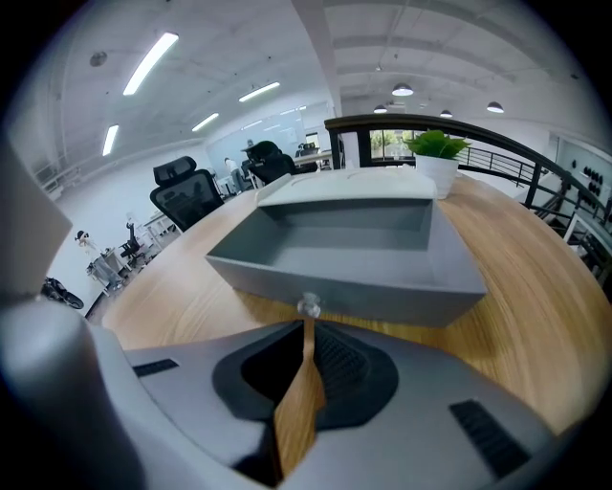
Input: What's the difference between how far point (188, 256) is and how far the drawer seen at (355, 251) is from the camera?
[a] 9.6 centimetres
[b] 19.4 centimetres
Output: [a]
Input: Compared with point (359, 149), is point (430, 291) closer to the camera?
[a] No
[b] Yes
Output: [b]
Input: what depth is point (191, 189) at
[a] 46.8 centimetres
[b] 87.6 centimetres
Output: [b]
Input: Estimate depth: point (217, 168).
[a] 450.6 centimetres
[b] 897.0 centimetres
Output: [a]
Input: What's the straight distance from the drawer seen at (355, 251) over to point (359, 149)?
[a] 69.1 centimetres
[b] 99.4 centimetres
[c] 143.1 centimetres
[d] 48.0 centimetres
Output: [a]
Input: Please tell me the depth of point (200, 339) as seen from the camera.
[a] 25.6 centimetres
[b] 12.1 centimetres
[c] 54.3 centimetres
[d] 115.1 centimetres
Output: [b]
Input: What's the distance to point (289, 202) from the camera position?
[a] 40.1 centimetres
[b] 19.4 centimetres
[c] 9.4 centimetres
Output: [b]
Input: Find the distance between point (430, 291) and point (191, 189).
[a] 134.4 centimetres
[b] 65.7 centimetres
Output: [a]
